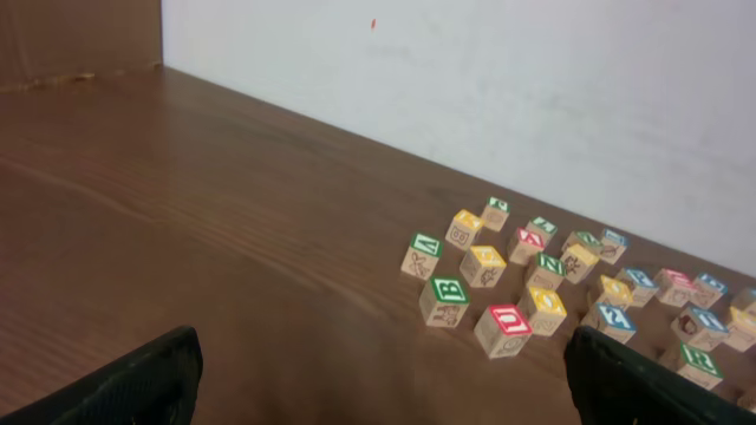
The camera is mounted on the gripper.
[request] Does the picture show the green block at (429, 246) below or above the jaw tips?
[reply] In the picture, the green block at (429, 246) is above the jaw tips.
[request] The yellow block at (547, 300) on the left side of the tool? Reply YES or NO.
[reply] NO
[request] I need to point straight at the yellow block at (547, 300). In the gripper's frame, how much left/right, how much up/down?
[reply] The alignment correction needed for the yellow block at (547, 300) in the tool frame is 15.2 centimetres right and 15.3 centimetres down.
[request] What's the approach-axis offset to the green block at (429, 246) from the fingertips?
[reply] To be level with the green block at (429, 246), the gripper must still advance 24.7 centimetres.
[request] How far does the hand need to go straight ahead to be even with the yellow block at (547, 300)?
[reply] Along the tool axis, the yellow block at (547, 300) sits beyond the tool tip by 20.8 centimetres.
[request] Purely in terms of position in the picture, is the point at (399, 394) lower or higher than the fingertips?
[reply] In the picture, the point at (399, 394) appears lower than the fingertips.
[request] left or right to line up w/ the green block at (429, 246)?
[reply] Relative to my fingers, the green block at (429, 246) is on my right.
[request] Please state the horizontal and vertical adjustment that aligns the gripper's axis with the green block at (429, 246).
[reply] The sideways and vertical offset from the gripper's axis to the green block at (429, 246) is 4.7 centimetres right and 11.9 centimetres down.
